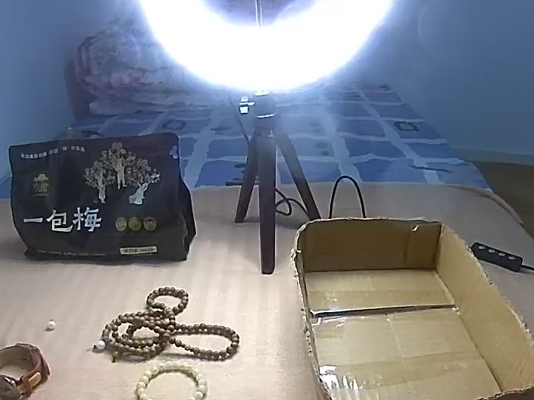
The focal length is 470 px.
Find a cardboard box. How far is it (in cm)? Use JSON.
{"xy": [423, 354], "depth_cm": 40.8}
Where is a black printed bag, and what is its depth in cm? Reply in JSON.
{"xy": [103, 197], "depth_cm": 52.3}
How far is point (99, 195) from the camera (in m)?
0.522
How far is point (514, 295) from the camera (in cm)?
49.3
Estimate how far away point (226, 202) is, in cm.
68.5
